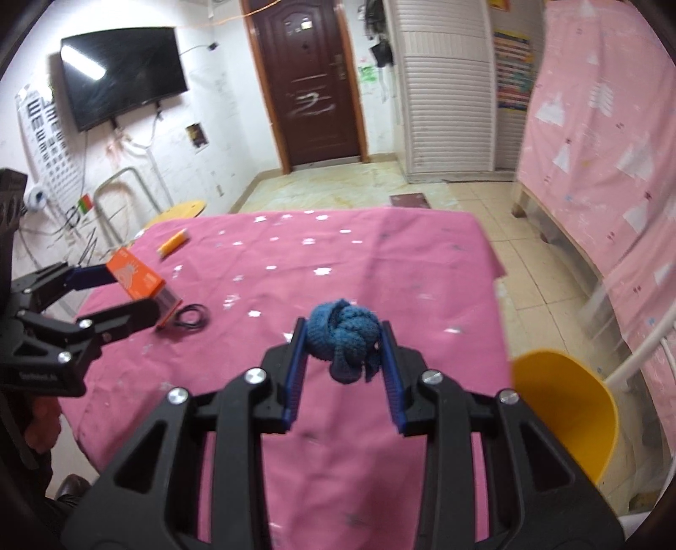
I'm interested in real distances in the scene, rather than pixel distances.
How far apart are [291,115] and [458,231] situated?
247.3 cm

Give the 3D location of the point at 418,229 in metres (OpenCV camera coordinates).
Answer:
(0.081, -0.040, 0.269)

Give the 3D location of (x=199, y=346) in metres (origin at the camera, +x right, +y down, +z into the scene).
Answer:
(-0.127, 0.070, 0.198)

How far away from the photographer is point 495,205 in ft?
5.181

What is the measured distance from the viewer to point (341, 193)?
2.001 meters

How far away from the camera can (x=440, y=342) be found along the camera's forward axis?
0.171 meters

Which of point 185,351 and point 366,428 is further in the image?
point 185,351

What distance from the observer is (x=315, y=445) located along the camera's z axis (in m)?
0.130

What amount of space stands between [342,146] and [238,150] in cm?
101.2

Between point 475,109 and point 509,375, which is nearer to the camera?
point 509,375

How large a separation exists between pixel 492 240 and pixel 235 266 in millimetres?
1450

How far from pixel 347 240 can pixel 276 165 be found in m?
2.556

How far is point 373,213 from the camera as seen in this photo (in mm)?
303

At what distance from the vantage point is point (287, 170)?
251.9 cm

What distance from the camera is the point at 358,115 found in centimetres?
211.7

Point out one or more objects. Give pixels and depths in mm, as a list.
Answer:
- knotted blue sock (343, 337): 102 mm

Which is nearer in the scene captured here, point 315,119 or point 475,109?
point 475,109

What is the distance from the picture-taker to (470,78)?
1.327 metres
